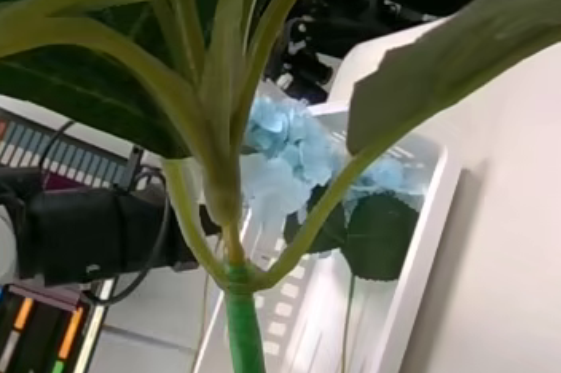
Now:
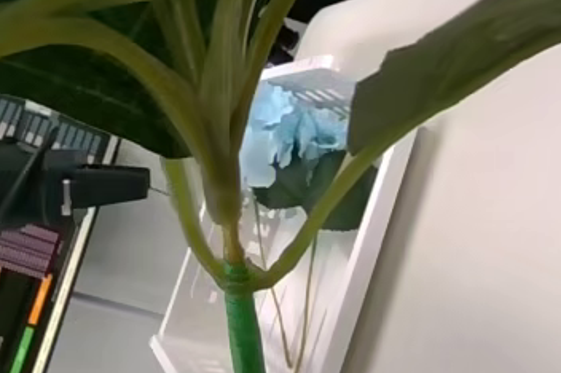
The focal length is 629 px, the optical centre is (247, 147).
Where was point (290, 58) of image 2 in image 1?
[325, 94]
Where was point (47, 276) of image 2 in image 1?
[77, 309]
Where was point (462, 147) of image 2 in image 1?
[508, 192]
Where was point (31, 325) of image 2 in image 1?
[61, 359]
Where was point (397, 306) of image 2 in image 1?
[441, 358]
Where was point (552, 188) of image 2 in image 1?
out of view
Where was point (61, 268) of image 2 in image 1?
[92, 301]
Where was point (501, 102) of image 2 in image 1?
[548, 146]
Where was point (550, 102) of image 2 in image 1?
out of view
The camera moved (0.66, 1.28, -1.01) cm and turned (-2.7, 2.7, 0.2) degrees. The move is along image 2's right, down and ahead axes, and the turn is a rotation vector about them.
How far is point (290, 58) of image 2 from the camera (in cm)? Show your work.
In image 1: (325, 94)
Lens distortion: small
Corrected for the turn = (325, 94) rotated by (2.7, -2.7, -0.2) degrees = (295, 64)
Parallax in y = 64 - 58 = 6 px, too small to triangulate
Depth ≈ 113.8 cm
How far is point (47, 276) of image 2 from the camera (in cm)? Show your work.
In image 1: (77, 309)
Lens distortion: small
Corrected for the turn = (77, 309) rotated by (2.7, -2.7, -0.2) degrees = (47, 280)
Parallax in y = 280 - 276 = 4 px, too small to triangulate
Depth ≈ 190.6 cm
